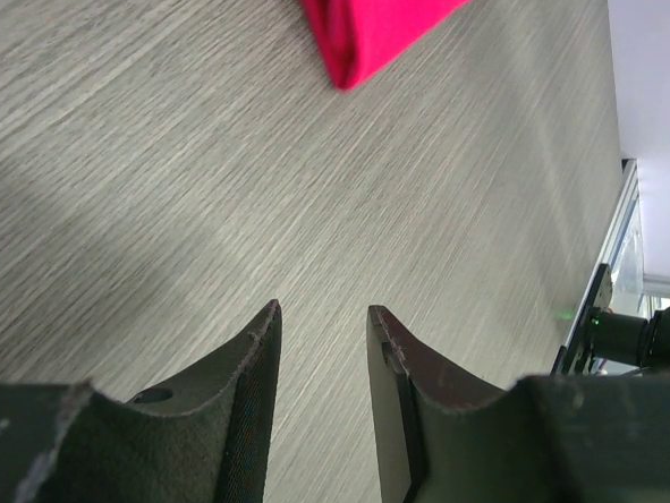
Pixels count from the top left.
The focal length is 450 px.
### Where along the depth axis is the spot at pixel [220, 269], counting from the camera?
I'd say 18.2 cm.

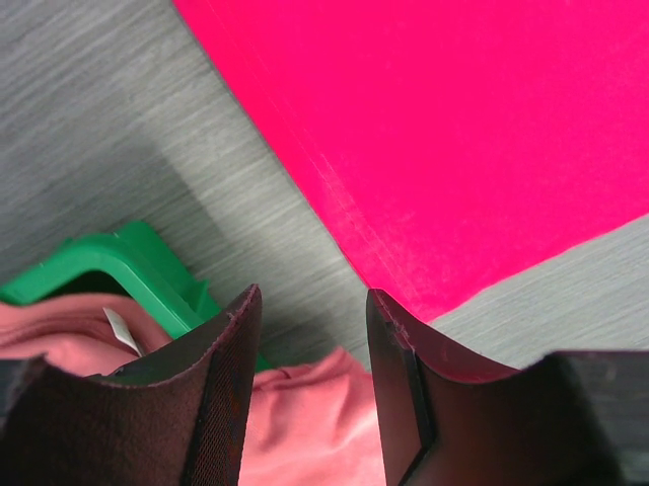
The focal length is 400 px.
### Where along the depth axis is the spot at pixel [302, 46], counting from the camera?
I'd say 18.9 cm.

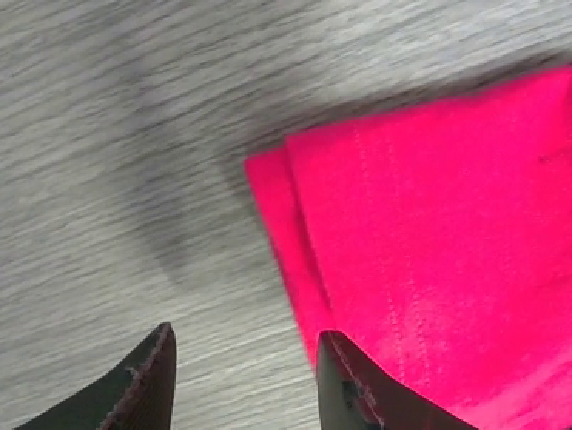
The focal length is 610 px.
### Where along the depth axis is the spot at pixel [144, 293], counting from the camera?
I'd say 16.1 cm.

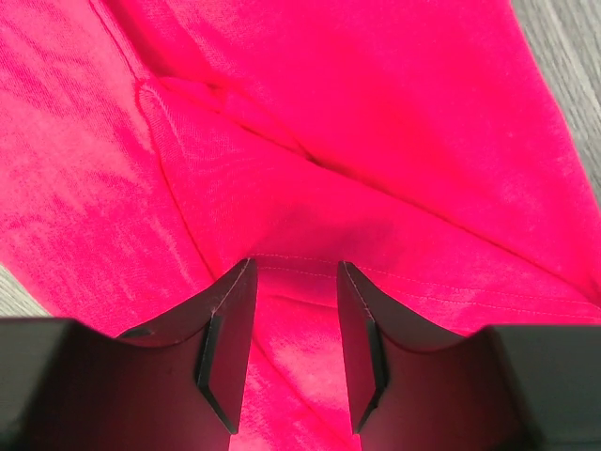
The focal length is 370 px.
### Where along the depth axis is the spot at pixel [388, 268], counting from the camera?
I'd say 15.8 cm.

